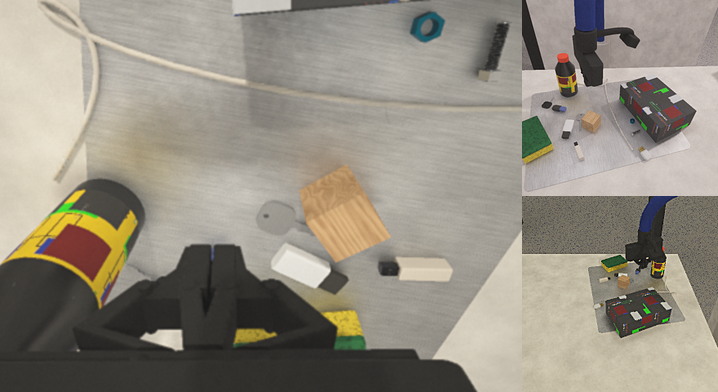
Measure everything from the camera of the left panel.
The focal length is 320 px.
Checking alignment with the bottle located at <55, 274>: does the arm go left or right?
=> left
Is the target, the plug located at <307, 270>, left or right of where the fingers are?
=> right
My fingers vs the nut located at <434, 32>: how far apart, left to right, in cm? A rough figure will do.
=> right 11 centimetres
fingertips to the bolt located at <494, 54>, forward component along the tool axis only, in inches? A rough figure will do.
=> 3 inches
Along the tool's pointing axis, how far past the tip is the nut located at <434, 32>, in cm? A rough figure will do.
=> 7 centimetres
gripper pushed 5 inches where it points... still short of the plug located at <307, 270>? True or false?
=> false
